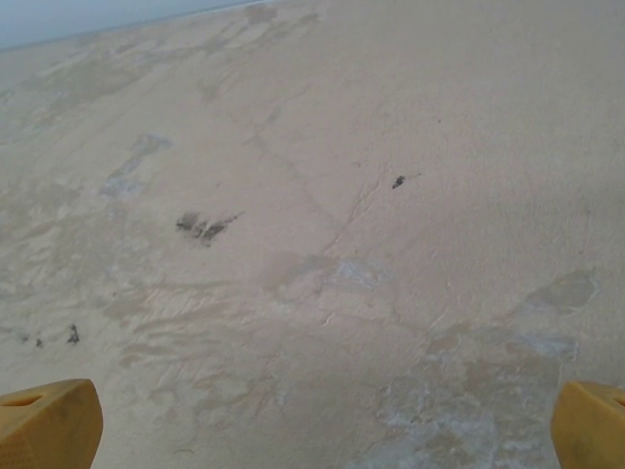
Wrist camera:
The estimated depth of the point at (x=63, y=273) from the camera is 22.6 centimeters.
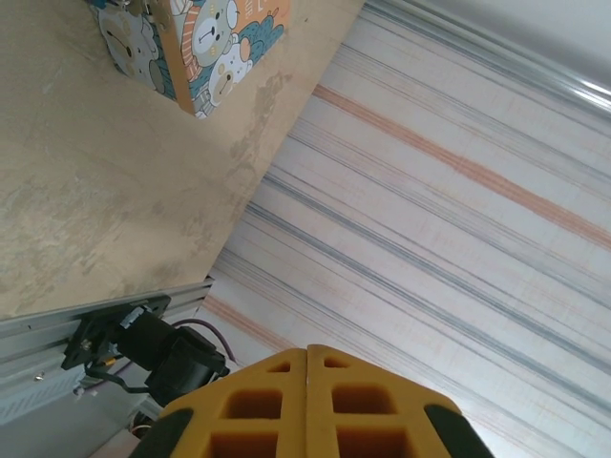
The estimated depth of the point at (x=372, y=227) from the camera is 79.6 centimeters.
